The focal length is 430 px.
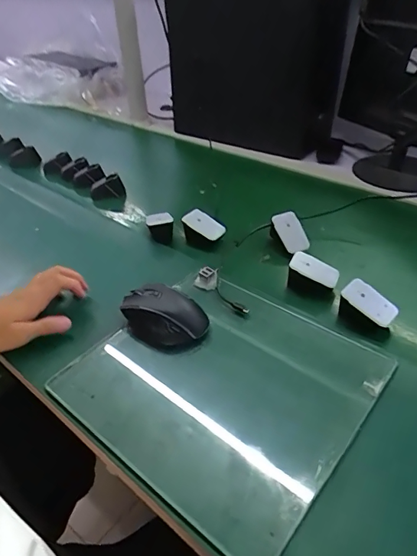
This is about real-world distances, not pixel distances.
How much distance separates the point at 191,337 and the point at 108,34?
4.738 feet

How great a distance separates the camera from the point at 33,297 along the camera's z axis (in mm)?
545

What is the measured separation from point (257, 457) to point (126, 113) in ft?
3.708

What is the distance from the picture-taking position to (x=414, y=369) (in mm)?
496

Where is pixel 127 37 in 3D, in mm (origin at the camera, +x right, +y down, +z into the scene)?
(-224, -670, 1188)

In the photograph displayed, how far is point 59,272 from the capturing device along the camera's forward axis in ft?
1.884

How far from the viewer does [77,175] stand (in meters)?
0.932

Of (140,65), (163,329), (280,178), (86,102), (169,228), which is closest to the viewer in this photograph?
(163,329)

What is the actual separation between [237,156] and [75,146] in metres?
0.715

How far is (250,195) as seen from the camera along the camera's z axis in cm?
101.9

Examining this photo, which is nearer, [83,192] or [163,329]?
[163,329]

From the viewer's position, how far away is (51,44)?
178.2 centimetres

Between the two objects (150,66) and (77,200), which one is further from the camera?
(150,66)

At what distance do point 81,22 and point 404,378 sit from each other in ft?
5.792

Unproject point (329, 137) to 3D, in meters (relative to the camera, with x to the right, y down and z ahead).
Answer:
(0.312, -0.362, 1.103)

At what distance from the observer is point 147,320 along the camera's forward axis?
20.42 inches

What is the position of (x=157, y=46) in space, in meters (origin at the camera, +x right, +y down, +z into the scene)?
(-0.148, -0.671, 1.240)

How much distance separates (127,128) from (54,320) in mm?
956

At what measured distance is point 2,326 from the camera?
1.710 ft

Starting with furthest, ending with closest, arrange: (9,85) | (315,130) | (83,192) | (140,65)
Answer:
(9,85)
(140,65)
(315,130)
(83,192)

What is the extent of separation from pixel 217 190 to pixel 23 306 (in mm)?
634

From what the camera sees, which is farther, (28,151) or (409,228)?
(28,151)

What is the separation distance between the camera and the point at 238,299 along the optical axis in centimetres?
58.9
